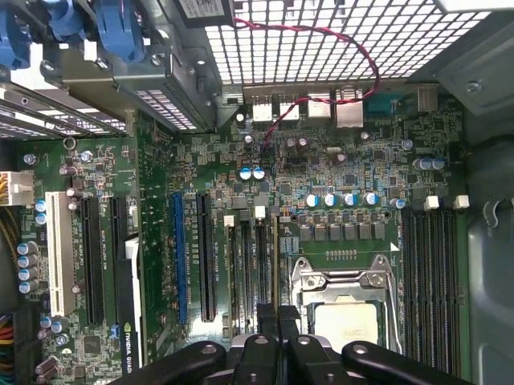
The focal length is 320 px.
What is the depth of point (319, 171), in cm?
22.6
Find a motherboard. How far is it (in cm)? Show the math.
Location: (338, 224)
Edges: (37, 247), (464, 234)
Size in the image = sqrt((464 - 37)^2 + (247 - 234)^2) = 427 px
Physical size: about 30.7 cm
Depth = focal length * physical size / size in the image = 320 * 30.7 / 427 = 23.0 cm
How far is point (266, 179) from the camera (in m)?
0.227
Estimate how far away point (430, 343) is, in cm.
22.4
